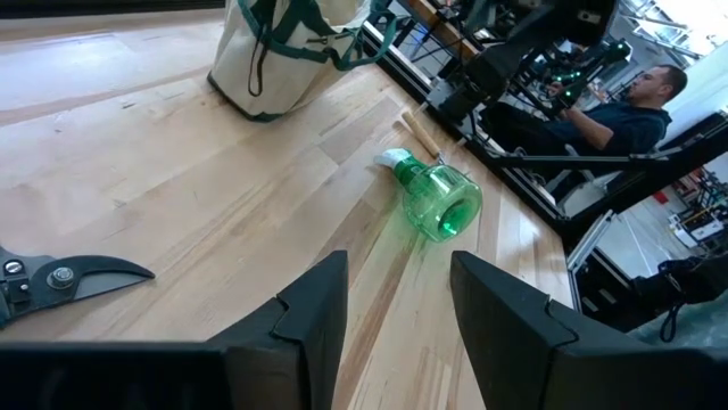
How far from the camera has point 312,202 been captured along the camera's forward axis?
1.276 feet

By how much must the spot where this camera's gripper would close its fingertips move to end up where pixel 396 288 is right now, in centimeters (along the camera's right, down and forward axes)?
(2.1, 6.6, 27.9)

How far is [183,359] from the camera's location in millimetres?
35

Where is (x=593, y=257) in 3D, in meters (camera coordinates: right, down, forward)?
(0.500, 0.110, 0.807)

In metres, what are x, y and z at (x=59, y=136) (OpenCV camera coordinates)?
(-0.224, -0.053, 0.266)

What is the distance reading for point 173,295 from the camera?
9.76 inches

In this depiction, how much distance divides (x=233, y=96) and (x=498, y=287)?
0.388 m

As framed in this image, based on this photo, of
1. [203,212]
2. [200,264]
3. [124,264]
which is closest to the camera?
[124,264]

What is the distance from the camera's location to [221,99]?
0.400m

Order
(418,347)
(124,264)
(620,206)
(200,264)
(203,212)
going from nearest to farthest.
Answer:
(124,264), (200,264), (203,212), (418,347), (620,206)

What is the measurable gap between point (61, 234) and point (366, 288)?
0.242 meters

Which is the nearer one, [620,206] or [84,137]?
[84,137]

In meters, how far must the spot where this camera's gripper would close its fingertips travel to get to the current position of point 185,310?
0.198

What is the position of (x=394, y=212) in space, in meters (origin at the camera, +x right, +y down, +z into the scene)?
(0.035, 0.005, 0.471)

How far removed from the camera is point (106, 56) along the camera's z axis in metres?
0.337

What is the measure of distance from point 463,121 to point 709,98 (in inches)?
208.16

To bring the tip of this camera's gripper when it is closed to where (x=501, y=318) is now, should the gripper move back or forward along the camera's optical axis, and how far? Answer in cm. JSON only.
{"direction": "back", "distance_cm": 3.5}

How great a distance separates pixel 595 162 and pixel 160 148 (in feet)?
2.427

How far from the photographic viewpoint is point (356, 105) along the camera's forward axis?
59.2 centimetres

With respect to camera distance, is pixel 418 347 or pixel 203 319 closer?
pixel 203 319

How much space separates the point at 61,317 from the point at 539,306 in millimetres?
248

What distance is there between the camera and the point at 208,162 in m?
0.337

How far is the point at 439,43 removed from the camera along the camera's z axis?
1710 millimetres

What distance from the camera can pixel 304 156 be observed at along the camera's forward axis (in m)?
0.427

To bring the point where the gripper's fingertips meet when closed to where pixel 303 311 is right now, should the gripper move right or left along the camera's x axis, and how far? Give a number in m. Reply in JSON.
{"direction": "left", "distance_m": 0.022}

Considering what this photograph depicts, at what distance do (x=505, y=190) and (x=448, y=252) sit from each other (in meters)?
0.356

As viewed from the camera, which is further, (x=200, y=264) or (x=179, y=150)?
(x=179, y=150)
